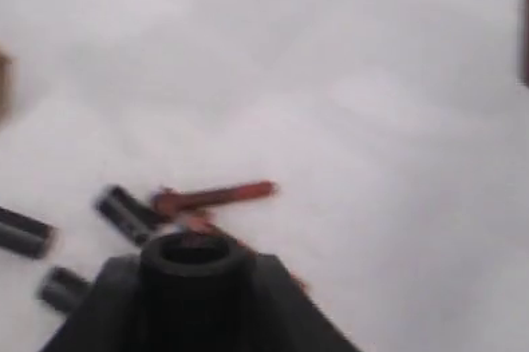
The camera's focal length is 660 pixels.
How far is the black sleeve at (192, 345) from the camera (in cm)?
10.8
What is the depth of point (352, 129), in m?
0.417
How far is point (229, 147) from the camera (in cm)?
38.9
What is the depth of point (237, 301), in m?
0.103
